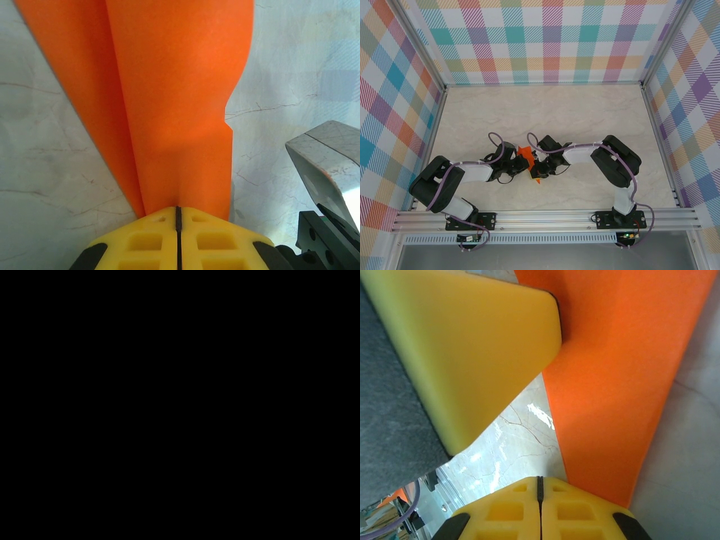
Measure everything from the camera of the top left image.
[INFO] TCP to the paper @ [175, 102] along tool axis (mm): 12
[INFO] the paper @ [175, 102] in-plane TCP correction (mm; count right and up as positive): [-1, +47]
